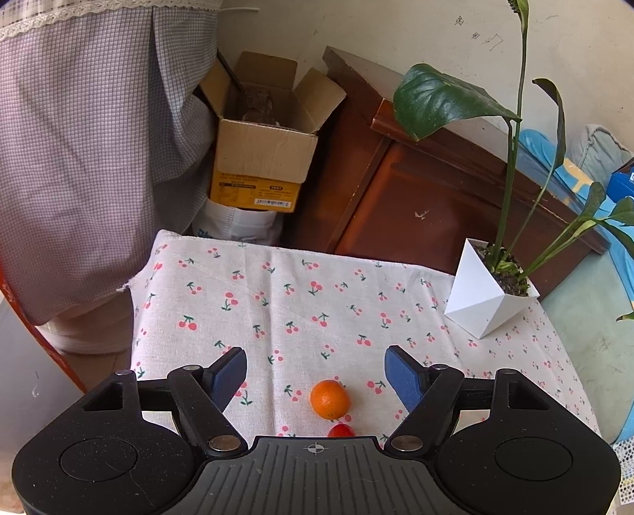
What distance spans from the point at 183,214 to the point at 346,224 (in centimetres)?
23.7

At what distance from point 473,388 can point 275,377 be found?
16.4 centimetres

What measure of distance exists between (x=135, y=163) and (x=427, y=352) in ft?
1.173

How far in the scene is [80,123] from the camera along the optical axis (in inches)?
8.56

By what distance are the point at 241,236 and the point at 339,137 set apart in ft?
0.690

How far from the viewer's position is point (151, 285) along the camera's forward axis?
0.779ft

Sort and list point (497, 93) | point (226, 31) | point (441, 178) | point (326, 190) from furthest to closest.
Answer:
point (497, 93) → point (226, 31) → point (326, 190) → point (441, 178)

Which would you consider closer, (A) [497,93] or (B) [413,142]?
(B) [413,142]

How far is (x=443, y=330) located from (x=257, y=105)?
1.522 feet

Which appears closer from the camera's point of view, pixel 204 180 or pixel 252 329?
pixel 252 329

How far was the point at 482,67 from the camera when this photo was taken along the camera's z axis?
0.539m

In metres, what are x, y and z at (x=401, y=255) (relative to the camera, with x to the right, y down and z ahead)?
(0.099, -0.003, 0.358)

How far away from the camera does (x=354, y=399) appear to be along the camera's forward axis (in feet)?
0.743

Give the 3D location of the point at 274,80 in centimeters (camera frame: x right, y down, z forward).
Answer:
(-8.5, -36.2, 55.8)

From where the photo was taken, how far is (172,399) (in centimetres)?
7.7

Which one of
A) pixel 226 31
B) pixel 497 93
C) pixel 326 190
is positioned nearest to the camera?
pixel 326 190

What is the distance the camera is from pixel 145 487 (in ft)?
0.131

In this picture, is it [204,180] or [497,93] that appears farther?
[497,93]

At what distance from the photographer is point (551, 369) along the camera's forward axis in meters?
0.338

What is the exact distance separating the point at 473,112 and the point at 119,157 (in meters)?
0.311

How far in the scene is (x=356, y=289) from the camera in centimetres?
32.0

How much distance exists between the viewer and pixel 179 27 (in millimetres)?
231

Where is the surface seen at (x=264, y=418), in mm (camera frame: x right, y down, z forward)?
(-36, 110, 191)
